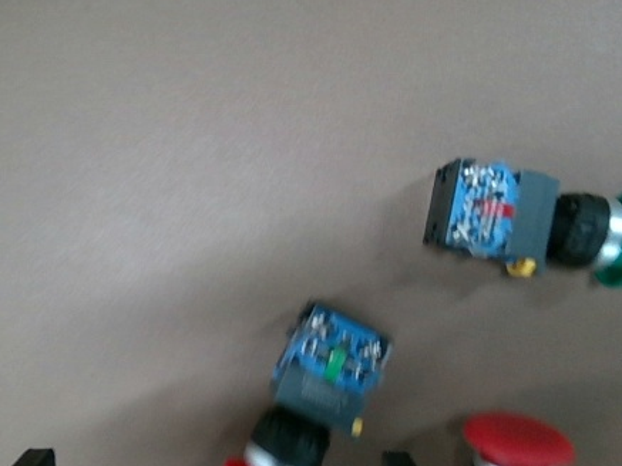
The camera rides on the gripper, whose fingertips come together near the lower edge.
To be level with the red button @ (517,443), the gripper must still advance 0.047 m.
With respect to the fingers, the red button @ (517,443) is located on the right.
